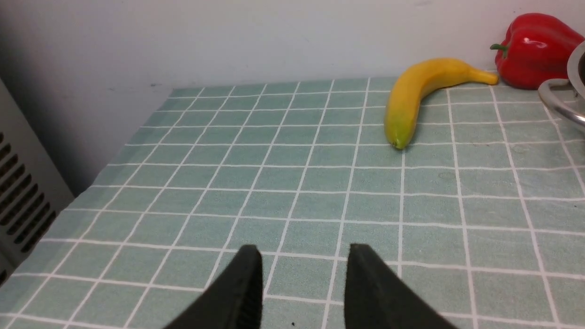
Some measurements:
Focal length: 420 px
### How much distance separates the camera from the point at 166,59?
around 0.588 metres

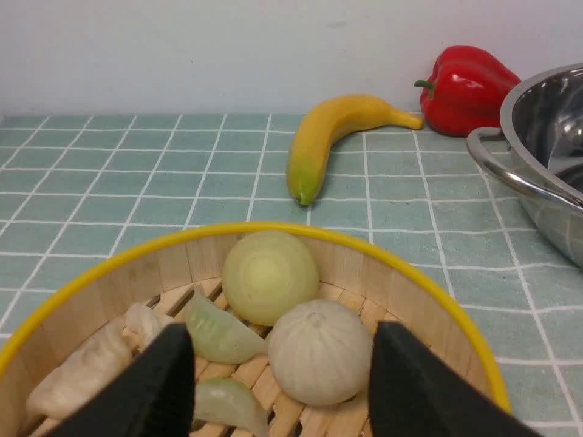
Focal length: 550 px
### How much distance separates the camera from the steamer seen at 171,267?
around 0.335 metres

